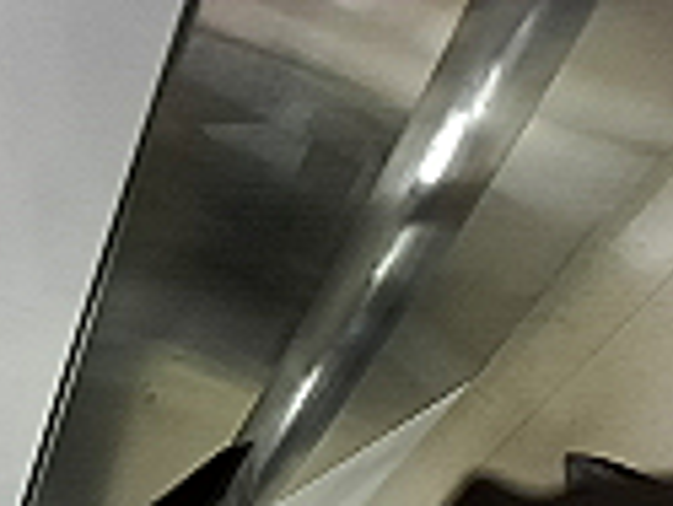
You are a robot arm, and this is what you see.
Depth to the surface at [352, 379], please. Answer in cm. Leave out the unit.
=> 21.8
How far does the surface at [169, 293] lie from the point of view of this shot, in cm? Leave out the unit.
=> 16.4
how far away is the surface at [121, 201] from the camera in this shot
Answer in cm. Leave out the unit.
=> 12.8
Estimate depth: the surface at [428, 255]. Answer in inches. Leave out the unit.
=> 7.7
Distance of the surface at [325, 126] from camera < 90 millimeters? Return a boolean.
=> false
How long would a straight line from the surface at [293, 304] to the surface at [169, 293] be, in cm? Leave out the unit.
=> 6.4
